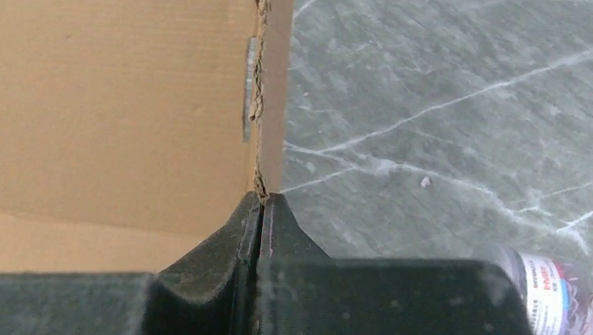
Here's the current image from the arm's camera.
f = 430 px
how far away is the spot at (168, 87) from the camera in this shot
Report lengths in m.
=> 0.237 m.
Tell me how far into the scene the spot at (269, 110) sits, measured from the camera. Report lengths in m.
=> 0.133 m.
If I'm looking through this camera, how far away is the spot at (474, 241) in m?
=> 0.305 m.
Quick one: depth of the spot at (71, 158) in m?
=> 0.243 m.
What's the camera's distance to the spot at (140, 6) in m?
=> 0.232 m.
